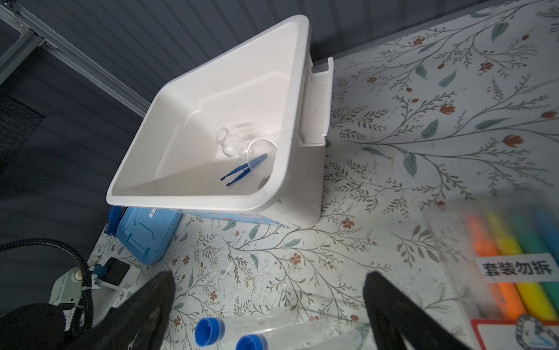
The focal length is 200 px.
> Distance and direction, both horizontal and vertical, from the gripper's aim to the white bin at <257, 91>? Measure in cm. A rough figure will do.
2 cm to the left / 5 cm up.
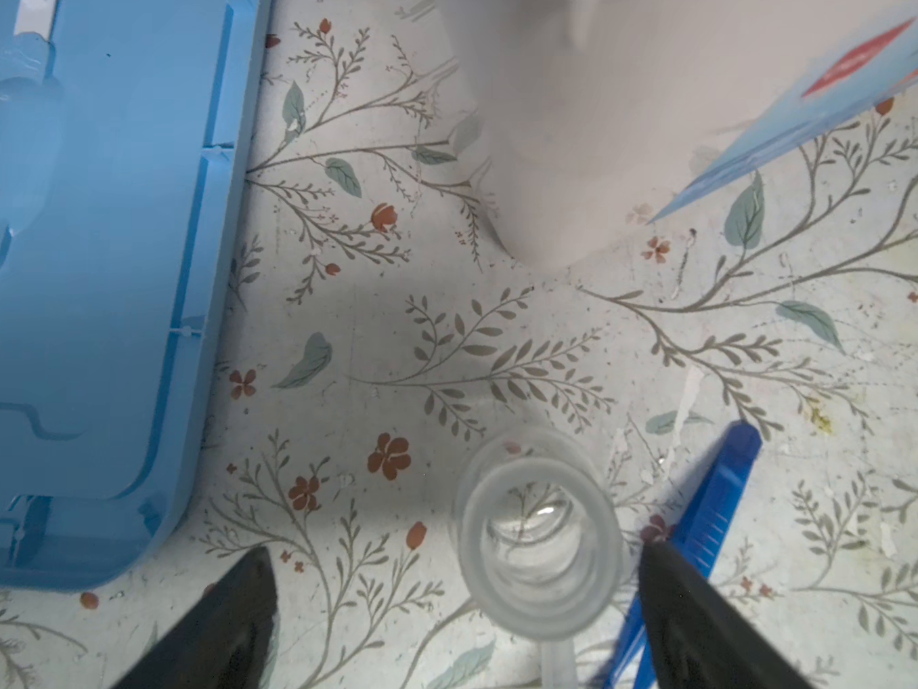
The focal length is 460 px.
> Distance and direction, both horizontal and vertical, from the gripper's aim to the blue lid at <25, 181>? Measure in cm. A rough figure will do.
20 cm to the left / 4 cm up.
